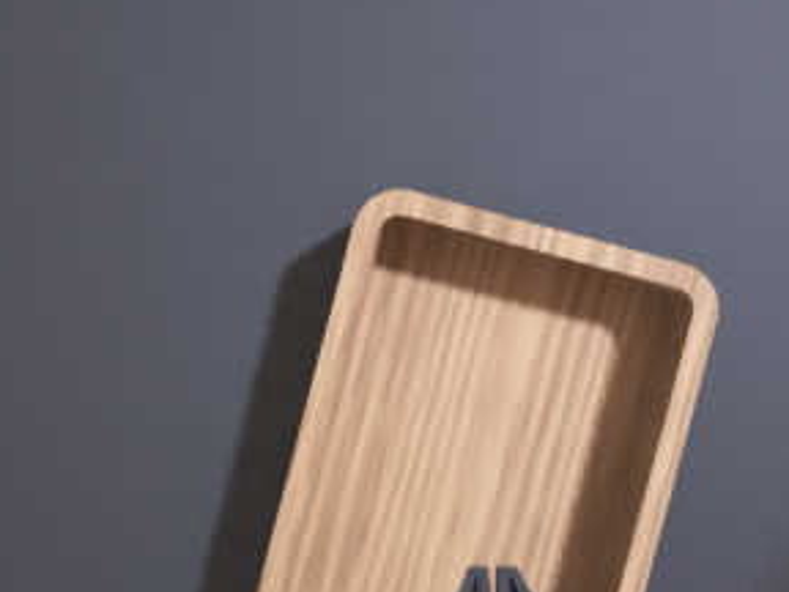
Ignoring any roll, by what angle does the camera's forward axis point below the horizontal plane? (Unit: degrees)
Approximately 87°

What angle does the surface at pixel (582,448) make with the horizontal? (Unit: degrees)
Approximately 0°

